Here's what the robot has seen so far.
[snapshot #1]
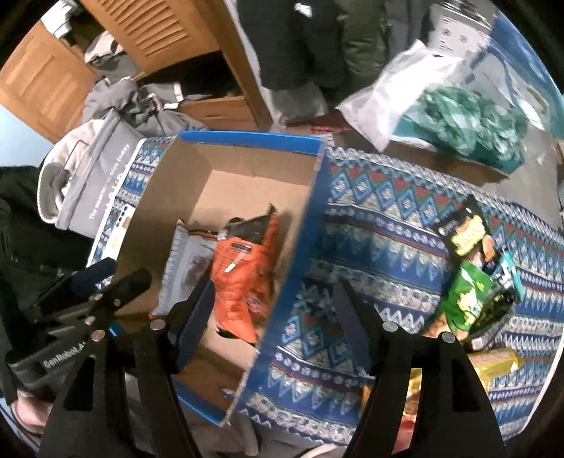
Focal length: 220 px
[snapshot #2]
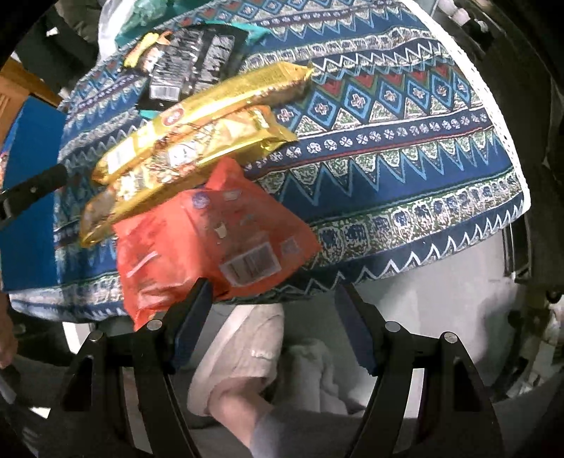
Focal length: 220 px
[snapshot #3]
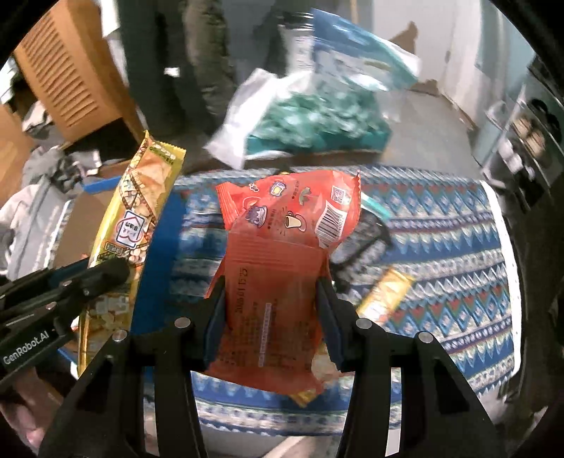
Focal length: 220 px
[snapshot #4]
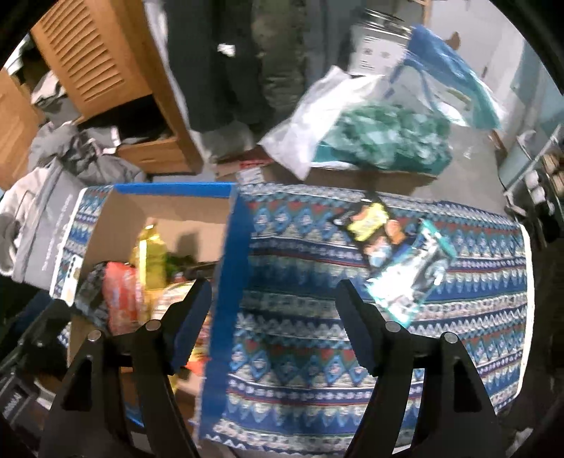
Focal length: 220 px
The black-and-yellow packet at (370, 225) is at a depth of 11.3 inches.
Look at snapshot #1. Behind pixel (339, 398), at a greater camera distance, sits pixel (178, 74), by 21.4 inches.
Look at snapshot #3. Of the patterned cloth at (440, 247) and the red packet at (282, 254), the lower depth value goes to the red packet.
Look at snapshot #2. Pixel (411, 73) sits 6.5 inches from the camera.
